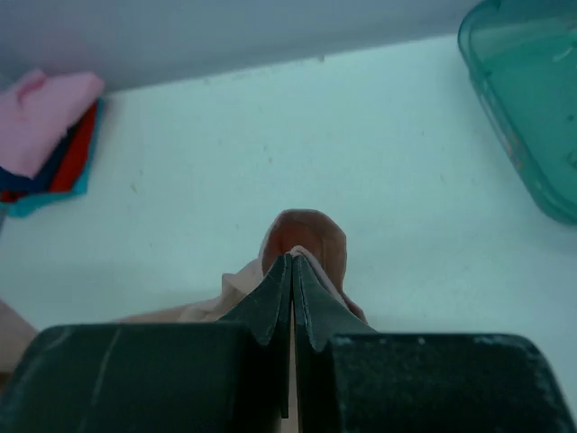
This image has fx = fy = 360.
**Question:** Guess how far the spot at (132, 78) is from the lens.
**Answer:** 0.747 metres

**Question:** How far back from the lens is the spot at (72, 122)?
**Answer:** 0.655 metres

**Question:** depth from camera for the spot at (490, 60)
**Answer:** 0.547 metres

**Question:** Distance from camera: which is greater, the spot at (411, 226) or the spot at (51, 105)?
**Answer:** the spot at (51, 105)

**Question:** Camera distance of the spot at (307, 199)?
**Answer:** 0.556 metres

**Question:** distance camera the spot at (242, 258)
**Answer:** 0.551 metres

